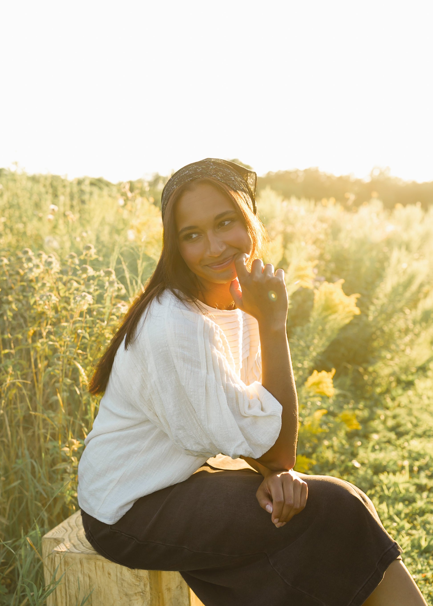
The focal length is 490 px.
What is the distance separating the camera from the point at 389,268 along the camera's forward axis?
5285mm

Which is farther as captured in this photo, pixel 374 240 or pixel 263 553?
pixel 374 240

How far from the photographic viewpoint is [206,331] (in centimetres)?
167

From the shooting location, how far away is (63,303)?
269cm

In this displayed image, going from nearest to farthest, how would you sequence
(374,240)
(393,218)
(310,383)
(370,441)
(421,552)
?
(421,552) < (310,383) < (370,441) < (374,240) < (393,218)

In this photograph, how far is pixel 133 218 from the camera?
454 cm

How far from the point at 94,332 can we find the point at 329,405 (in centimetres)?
216

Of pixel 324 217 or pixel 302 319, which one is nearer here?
pixel 302 319

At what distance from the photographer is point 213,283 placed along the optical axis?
2076 millimetres

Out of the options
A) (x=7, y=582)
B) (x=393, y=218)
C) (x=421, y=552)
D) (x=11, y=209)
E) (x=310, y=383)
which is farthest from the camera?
(x=393, y=218)

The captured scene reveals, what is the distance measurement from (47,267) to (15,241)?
1754 mm

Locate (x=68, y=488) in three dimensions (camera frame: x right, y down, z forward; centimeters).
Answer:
(-72, 90, 240)

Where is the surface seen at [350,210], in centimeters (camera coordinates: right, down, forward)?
(347, -241, 1278)

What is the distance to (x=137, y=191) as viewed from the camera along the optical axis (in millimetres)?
4676

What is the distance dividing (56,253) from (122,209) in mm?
1358

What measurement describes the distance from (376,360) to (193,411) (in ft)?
13.1

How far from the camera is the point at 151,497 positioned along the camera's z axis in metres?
1.73

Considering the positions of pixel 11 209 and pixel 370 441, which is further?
pixel 11 209

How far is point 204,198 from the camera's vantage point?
6.04 ft

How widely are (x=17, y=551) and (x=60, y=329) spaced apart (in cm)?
108

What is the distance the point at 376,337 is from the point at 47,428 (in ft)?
12.1

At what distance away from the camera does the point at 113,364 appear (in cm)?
182

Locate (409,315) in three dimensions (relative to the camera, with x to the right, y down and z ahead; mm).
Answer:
(2186, 142, 5586)
